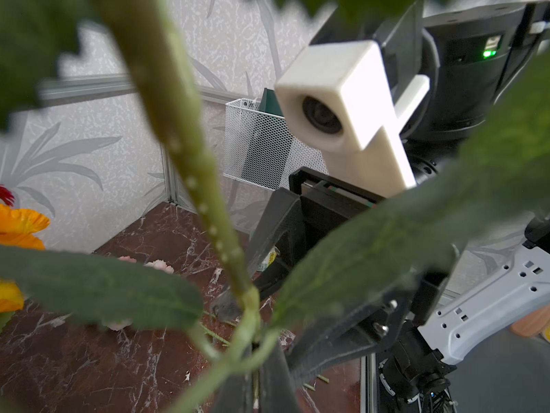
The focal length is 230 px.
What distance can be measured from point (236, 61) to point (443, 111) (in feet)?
1.923

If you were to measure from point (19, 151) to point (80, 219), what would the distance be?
0.654 ft

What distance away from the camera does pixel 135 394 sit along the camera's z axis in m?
0.382

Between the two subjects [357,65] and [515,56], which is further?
[515,56]

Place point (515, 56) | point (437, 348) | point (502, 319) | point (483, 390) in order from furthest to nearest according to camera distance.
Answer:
point (483, 390), point (437, 348), point (502, 319), point (515, 56)

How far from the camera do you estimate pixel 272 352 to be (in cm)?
7.5

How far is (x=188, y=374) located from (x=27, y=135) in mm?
535

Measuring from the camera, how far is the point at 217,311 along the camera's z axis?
0.124 m

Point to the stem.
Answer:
(203, 200)

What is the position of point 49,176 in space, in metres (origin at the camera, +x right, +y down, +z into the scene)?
(-0.497, -0.062, 0.469)

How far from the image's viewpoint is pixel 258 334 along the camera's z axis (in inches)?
3.30

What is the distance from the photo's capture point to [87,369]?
39.4cm

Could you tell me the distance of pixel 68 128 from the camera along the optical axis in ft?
1.577

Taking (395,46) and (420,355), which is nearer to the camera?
(395,46)

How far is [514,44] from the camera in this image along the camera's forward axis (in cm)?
13.7

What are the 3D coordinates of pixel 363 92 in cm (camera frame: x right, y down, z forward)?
(2.7, -3.3, 7.4)

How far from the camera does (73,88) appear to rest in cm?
43.8

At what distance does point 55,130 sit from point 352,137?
0.638 m
